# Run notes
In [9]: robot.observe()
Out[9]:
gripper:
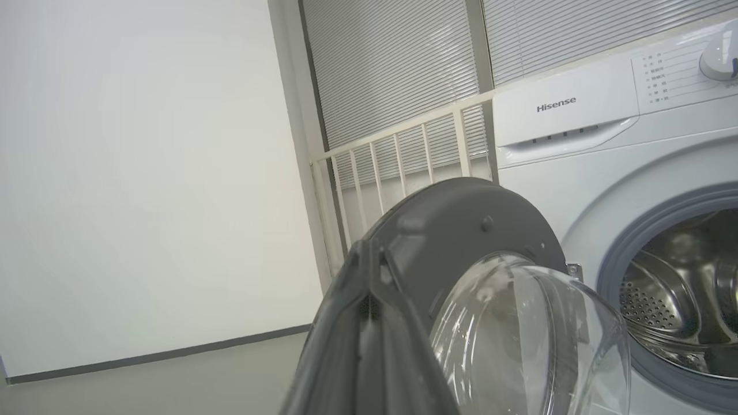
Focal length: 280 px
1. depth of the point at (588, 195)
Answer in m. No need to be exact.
0.43 meters.
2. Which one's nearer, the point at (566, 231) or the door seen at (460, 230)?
The door seen at (460, 230).
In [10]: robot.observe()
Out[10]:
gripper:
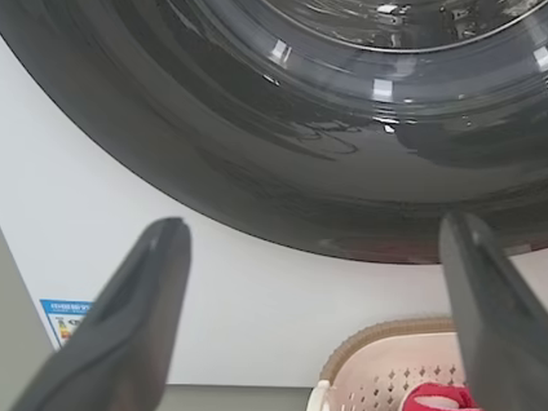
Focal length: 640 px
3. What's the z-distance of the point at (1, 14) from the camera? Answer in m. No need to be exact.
0.34 meters.
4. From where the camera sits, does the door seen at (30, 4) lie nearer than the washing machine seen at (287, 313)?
Yes.
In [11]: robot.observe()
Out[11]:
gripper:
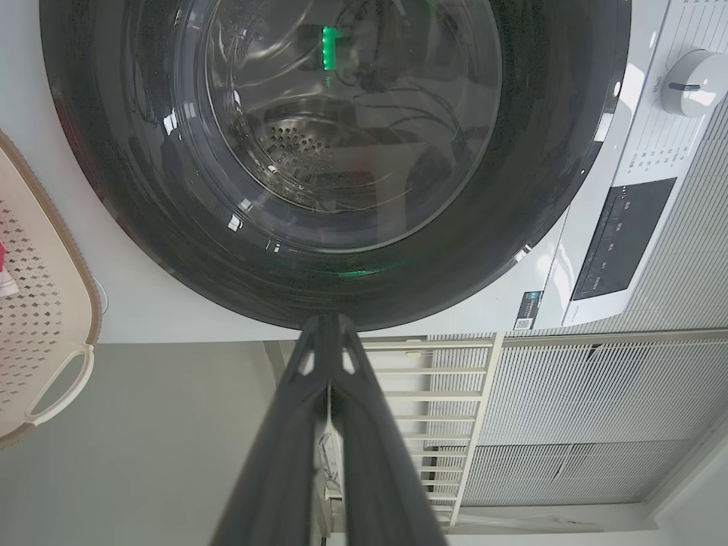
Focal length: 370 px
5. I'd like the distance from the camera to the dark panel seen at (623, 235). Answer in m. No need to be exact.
0.46 meters.
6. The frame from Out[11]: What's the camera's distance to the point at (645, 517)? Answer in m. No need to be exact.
2.42 meters.
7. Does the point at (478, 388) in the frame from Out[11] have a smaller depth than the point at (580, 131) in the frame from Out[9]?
No.
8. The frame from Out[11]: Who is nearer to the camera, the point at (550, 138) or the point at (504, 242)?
The point at (550, 138).
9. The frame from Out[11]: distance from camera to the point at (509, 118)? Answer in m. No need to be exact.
0.35 meters.
